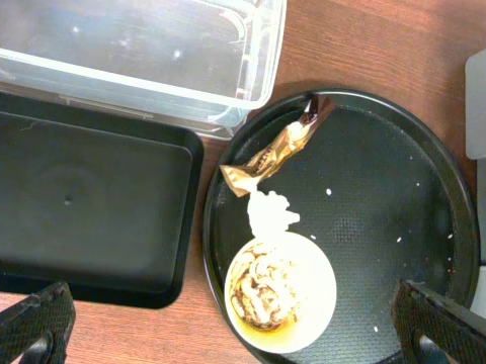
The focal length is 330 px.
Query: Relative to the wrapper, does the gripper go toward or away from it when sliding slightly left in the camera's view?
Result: Away from
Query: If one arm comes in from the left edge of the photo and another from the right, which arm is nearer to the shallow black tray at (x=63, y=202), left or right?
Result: Left
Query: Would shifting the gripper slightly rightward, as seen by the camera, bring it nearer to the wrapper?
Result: Yes
